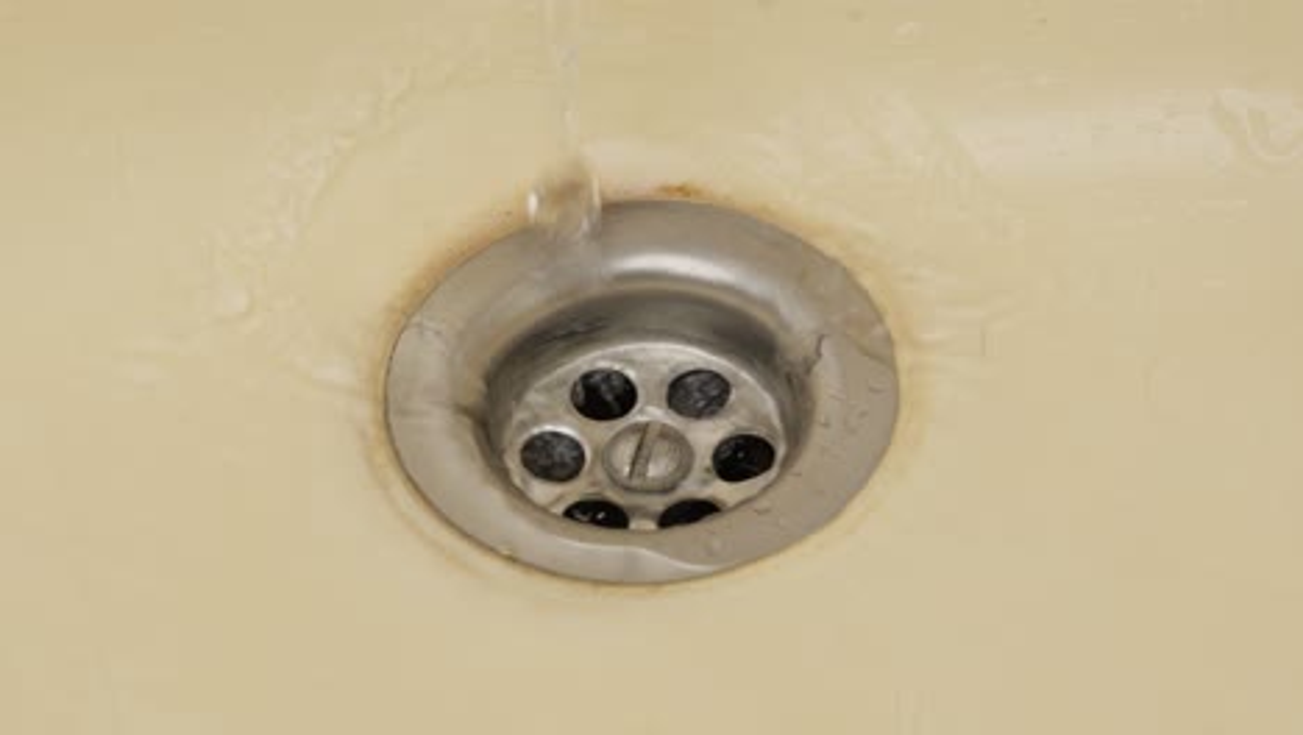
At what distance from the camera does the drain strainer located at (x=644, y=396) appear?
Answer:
The z-distance from the camera to the drain strainer located at (x=644, y=396) is 425 mm.
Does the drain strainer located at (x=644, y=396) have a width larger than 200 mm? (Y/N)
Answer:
N
